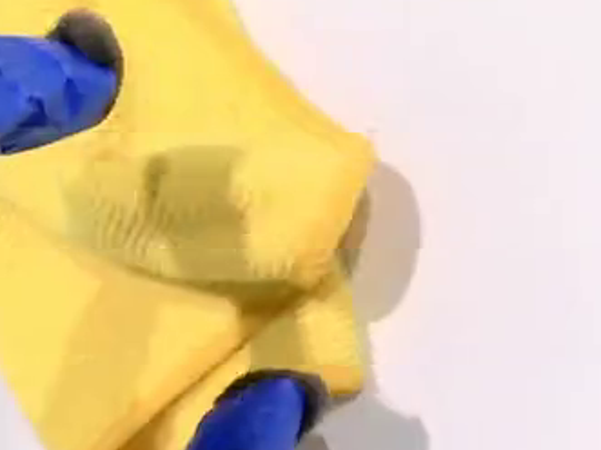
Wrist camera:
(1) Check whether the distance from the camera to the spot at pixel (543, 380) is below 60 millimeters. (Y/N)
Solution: N
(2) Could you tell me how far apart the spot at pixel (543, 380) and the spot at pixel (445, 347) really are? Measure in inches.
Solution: 0.9 inches
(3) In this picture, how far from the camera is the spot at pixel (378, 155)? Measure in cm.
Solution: 17.9 centimeters
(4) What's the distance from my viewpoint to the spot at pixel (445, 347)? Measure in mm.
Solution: 170 millimeters
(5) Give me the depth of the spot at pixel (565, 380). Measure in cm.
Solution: 15.5 centimeters
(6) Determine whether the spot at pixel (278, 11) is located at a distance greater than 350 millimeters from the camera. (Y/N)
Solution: N
